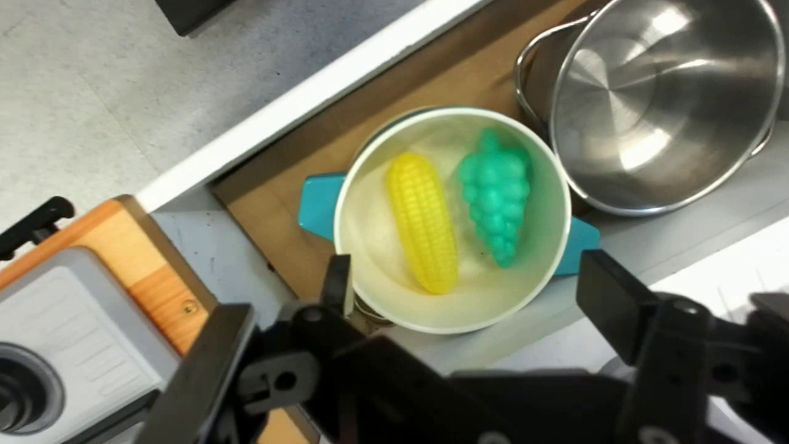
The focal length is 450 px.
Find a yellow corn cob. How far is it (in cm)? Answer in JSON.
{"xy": [417, 201], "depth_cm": 26.0}
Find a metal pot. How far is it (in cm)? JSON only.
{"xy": [650, 88], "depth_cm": 26.2}
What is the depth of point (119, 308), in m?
0.21
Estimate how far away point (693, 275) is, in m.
0.21
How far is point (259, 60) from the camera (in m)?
0.72
